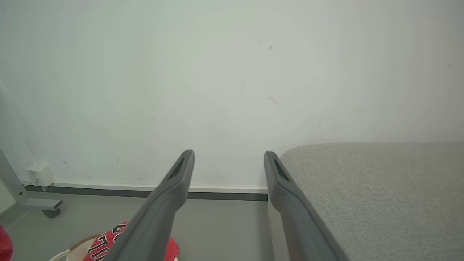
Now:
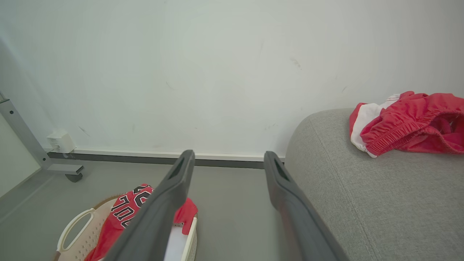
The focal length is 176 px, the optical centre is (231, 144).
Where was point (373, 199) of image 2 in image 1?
[343, 238]
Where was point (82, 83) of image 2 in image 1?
[68, 117]
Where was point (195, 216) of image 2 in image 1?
[176, 258]
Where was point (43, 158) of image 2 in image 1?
[20, 193]
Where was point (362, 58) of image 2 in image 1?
[332, 98]
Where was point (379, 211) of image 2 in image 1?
[348, 251]
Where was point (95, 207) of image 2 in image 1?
[71, 248]
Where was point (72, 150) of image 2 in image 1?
[52, 184]
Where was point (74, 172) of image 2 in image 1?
[52, 208]
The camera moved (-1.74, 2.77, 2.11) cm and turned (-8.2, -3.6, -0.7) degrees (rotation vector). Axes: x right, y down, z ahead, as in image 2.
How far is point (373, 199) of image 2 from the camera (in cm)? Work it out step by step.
In image 1: (343, 238)
Lens distortion: too large to triangulate
Depth by eye ≈ 22.6 cm
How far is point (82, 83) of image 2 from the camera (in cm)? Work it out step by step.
In image 1: (68, 117)
Lens distortion: too large to triangulate
Depth by eye ≈ 65.3 cm
